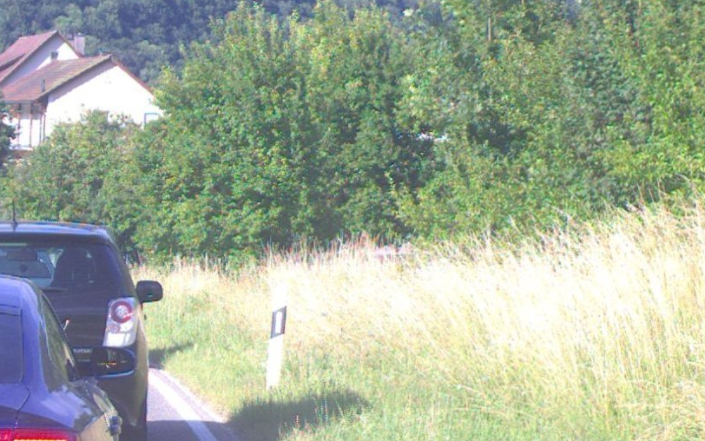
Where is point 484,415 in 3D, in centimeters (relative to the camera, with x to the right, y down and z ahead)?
(91, 134, 2061)

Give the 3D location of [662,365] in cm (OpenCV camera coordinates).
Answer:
(199, 93, 1925)

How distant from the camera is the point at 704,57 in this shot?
32.2 metres

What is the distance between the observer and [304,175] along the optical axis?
220 ft

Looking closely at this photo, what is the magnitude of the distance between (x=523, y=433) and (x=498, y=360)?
381 centimetres

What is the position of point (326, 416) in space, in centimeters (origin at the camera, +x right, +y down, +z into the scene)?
(-19, 144, 2209)

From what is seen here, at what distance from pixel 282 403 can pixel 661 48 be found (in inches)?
396

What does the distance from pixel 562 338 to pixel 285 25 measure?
4767 centimetres

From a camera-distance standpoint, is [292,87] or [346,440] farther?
[292,87]

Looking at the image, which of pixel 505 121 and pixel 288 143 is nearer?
pixel 505 121

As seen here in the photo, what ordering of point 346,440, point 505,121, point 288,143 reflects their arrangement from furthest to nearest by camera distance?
point 288,143 → point 505,121 → point 346,440

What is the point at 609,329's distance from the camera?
21752mm

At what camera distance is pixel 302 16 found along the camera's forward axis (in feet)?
224

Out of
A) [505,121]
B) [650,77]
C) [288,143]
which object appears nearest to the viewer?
[650,77]

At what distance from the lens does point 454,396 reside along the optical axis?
907 inches

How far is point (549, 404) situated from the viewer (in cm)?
2152

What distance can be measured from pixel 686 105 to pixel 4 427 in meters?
23.2

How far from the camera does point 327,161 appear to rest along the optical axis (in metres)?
67.4

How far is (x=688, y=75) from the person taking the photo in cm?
3192

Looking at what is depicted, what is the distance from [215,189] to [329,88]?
3.62m

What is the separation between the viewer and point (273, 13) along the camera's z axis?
225 ft

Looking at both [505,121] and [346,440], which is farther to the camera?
[505,121]

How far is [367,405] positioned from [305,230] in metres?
47.3
